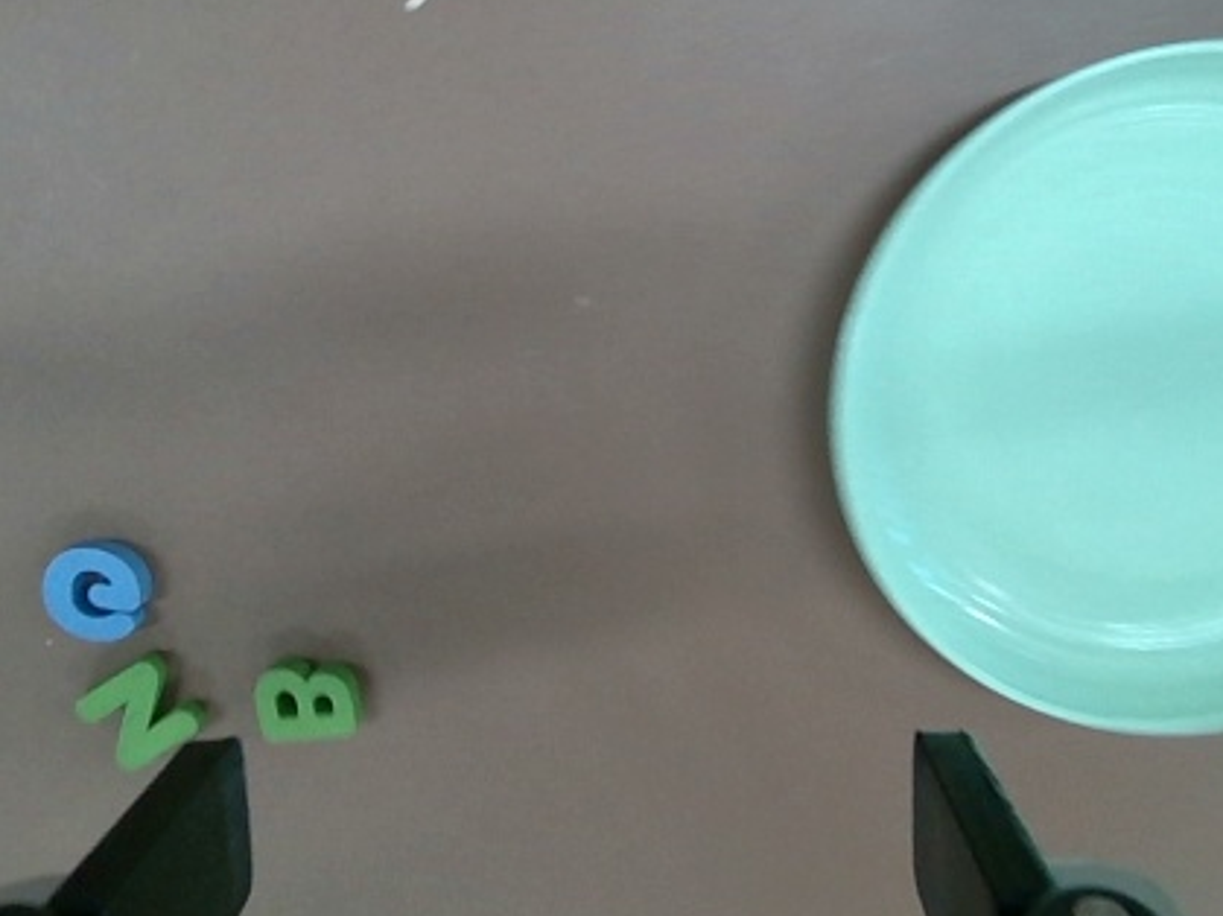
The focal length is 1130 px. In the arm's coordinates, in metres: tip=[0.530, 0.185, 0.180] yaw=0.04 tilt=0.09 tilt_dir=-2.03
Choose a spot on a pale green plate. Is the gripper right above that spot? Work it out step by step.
Pale green plate: at (1206, 386)
Going straight down, the gripper lands at: (639, 421)
Offset right in the picture ≈ 0.169 m
Offset up in the picture ≈ 0.010 m
Picture right, in the arm's axes = (cos(yaw), sin(yaw)) = (cos(0.04), sin(0.04)) = (0.999, 0.040)
Picture up, in the arm's axes = (-sin(yaw), cos(yaw)) = (-0.040, 0.999)
Move = offset right * picture right + offset up * picture up = 0.169 * (0.999, 0.040) + 0.010 * (-0.040, 0.999) = (0.168, 0.017) m
Goal = tip + move = (0.530, 0.185) + (0.168, 0.017) = (0.698, 0.202) m
Length of the move = sqrt(0.168^2 + 0.017^2) = 0.169 m
Lined up (within 0.02 m)? 0.169 >= 0.02, so no
